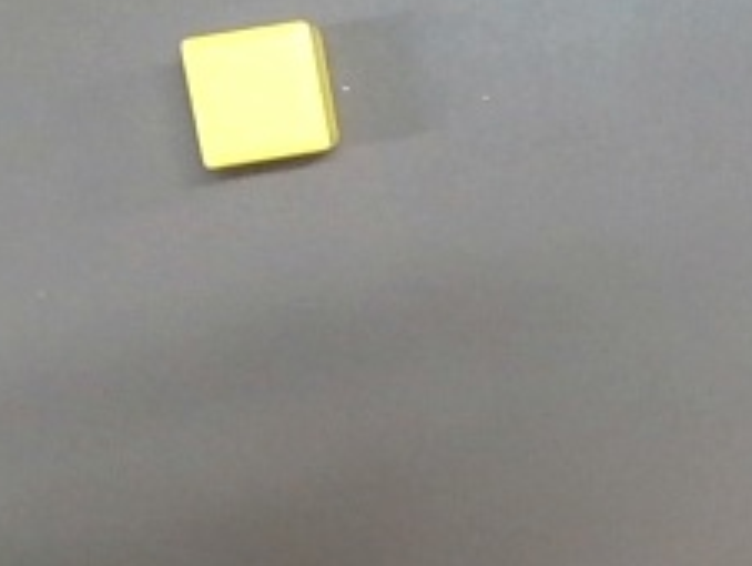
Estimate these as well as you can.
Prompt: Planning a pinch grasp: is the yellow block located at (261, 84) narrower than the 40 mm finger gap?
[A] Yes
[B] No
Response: B

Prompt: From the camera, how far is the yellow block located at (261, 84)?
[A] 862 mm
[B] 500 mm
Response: B

